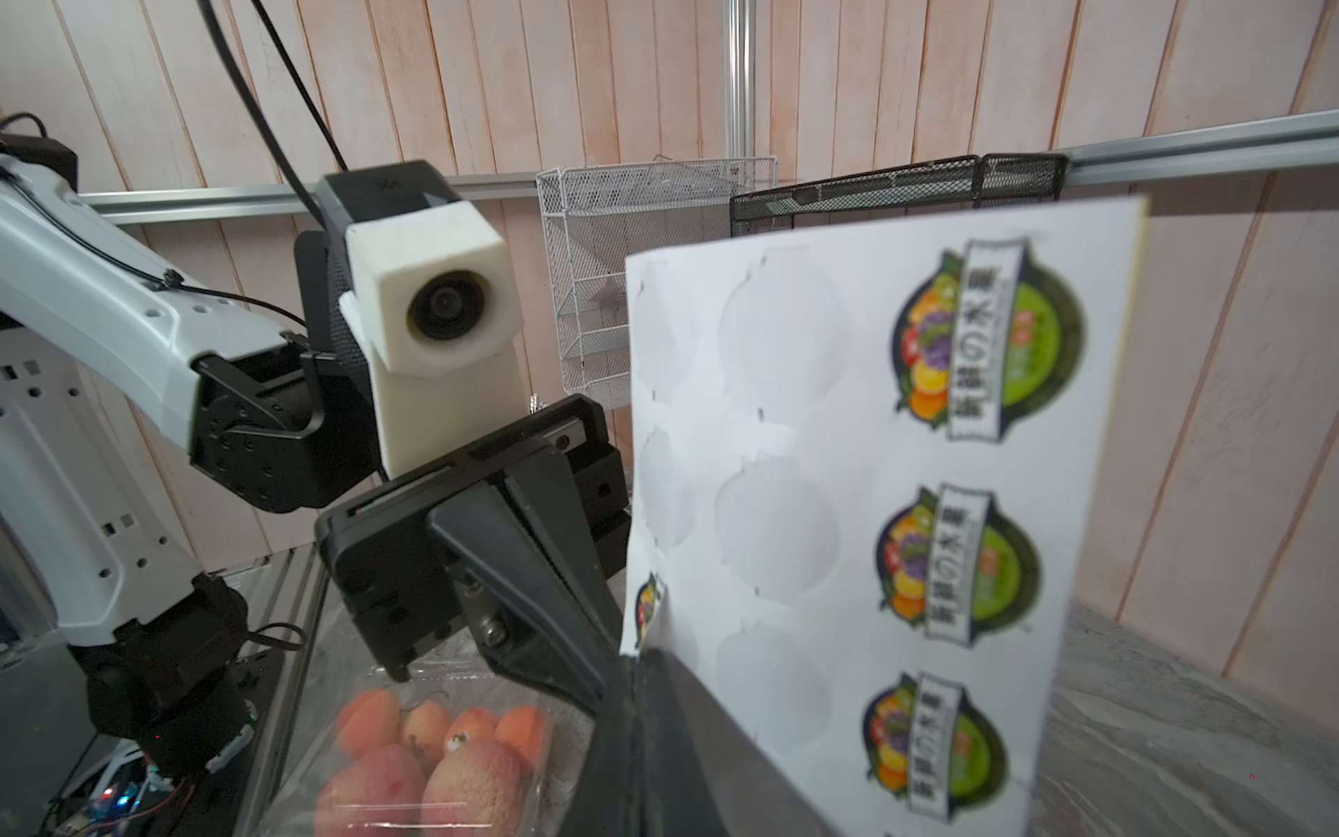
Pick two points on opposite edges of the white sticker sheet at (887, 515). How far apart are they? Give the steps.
Real span ≈ 8.0 cm
Edges: (633, 512), (1087, 518)
Apparent span = √((1087 − 633)² + (518 − 512)²) = 454 px
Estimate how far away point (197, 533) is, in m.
0.626
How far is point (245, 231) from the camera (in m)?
0.569
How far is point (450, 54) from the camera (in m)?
0.610
